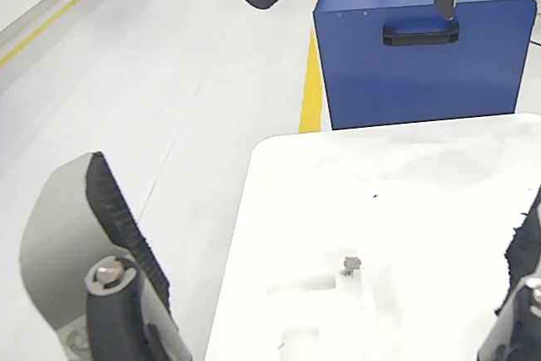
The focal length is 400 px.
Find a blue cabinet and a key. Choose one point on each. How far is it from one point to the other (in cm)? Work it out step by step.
Blue cabinet: at (422, 55), depth ≈ 76.7 cm
Key: at (350, 264), depth ≈ 54.8 cm
Offset across the image ≈ 38.3 cm
Depth offset = 76.7 − 54.8 = 21.9 cm
Distance = √(offset across the image² + depth offset²) = √(38.3² + 21.9²) = 44.1 cm
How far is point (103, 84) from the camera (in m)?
2.378
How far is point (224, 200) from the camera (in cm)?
156.5
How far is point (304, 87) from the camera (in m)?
2.061
